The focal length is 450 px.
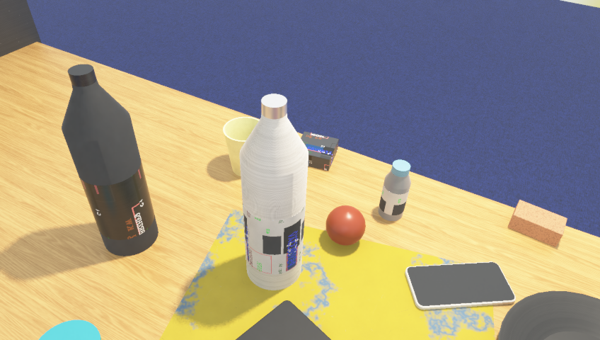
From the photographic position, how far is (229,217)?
804 millimetres

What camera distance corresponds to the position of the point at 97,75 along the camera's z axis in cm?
116.8

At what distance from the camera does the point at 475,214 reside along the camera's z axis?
0.835 metres

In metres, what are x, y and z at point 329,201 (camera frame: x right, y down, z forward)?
(0.055, 0.059, 0.846)

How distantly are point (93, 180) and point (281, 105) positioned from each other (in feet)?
0.981

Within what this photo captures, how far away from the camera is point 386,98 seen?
2751mm

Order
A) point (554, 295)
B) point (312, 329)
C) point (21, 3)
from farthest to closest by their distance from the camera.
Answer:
point (21, 3)
point (554, 295)
point (312, 329)

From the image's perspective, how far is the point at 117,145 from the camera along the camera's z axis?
604mm

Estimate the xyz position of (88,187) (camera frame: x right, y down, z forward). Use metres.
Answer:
(-0.301, 0.025, 0.640)

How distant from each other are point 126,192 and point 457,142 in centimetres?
210.0

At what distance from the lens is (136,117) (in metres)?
1.031

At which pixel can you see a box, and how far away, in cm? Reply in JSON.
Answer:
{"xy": [320, 149], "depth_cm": 91.5}

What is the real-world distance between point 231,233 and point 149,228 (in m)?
0.134

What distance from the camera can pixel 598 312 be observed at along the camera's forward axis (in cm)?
66.5

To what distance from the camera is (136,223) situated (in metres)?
0.699

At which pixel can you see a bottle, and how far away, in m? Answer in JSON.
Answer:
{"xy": [274, 197], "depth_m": 0.564}

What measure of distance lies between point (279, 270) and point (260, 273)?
0.031 meters

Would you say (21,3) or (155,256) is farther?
(21,3)

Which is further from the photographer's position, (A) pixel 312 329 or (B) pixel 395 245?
(B) pixel 395 245
